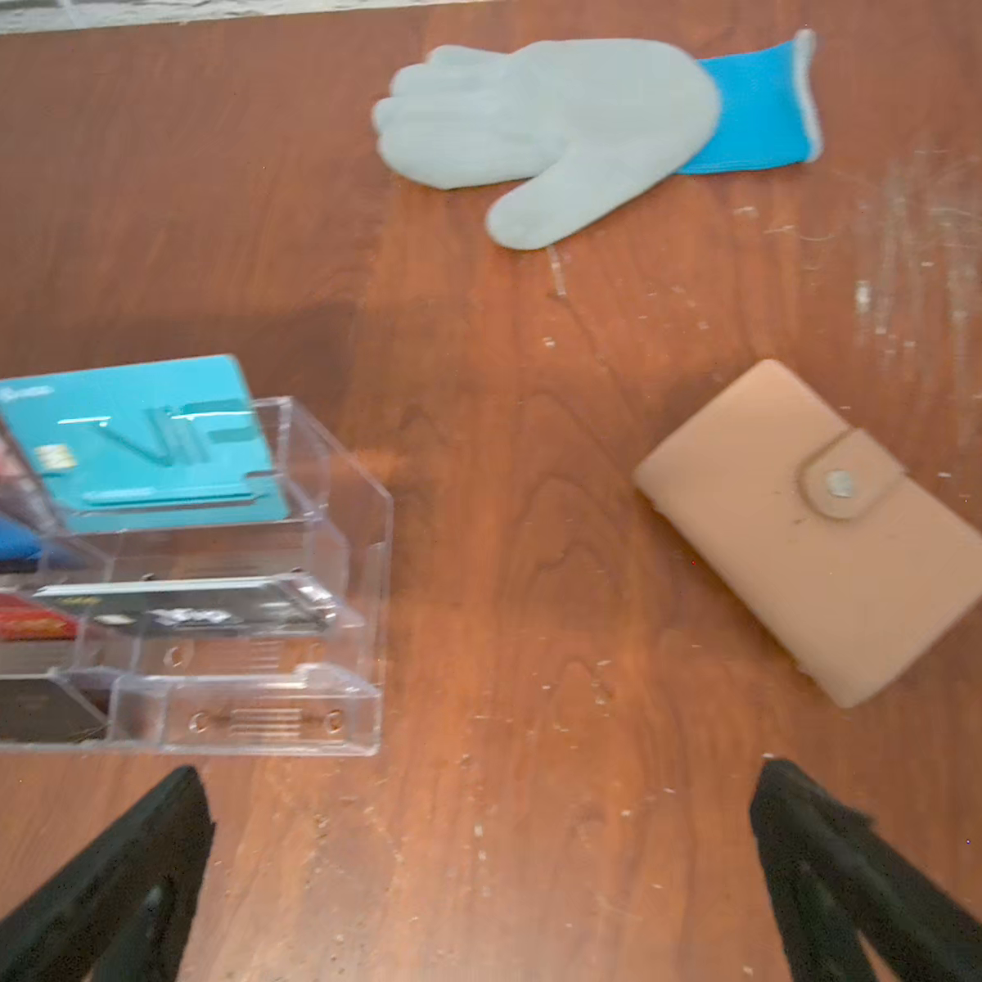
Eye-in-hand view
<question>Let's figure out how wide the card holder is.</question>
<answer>approximately 76 mm</answer>
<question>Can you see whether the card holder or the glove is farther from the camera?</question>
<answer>the glove</answer>
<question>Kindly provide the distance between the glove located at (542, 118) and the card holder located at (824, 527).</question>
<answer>approximately 234 mm</answer>
